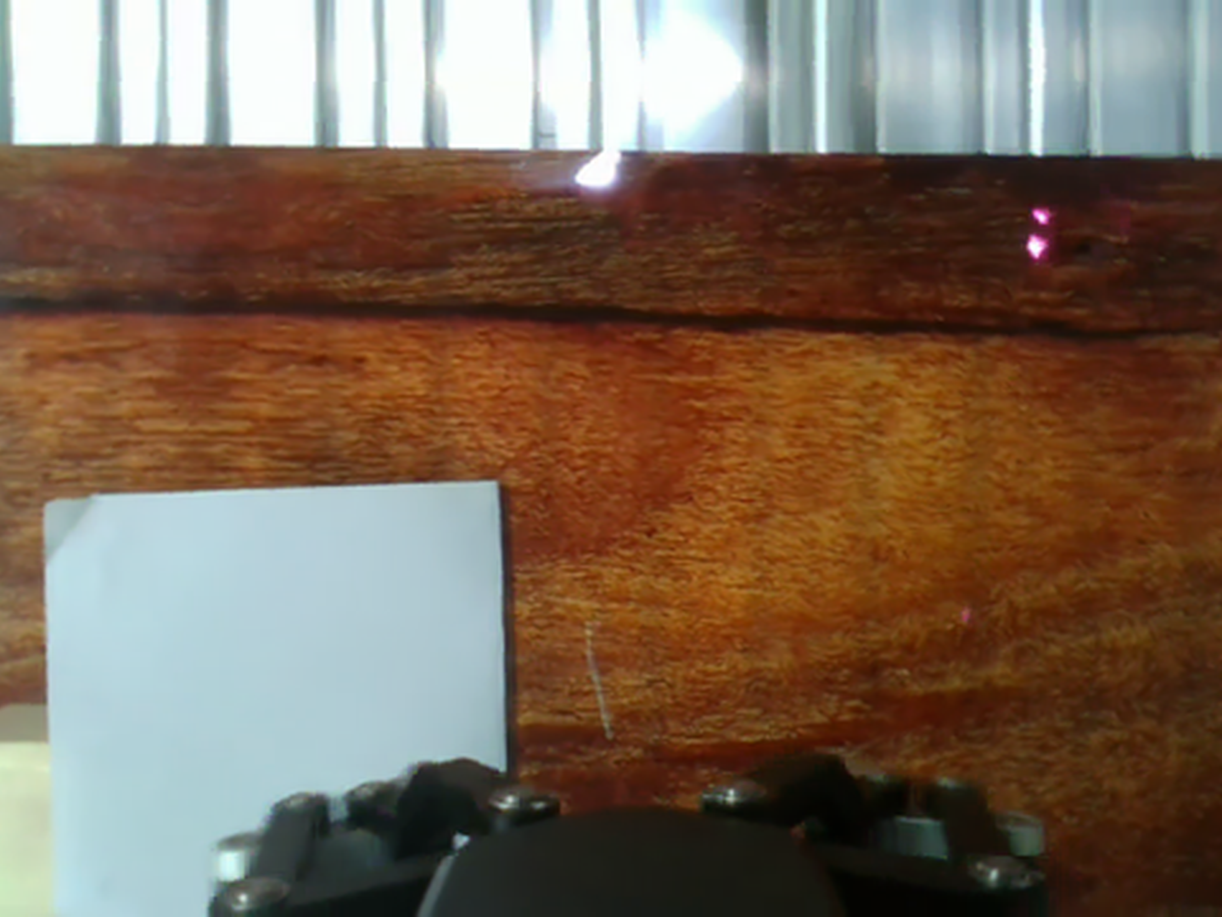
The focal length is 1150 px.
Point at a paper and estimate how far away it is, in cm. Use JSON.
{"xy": [276, 620], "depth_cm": 41.4}
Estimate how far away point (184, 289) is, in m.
0.425
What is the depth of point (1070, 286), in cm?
42.8
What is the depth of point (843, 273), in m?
0.427
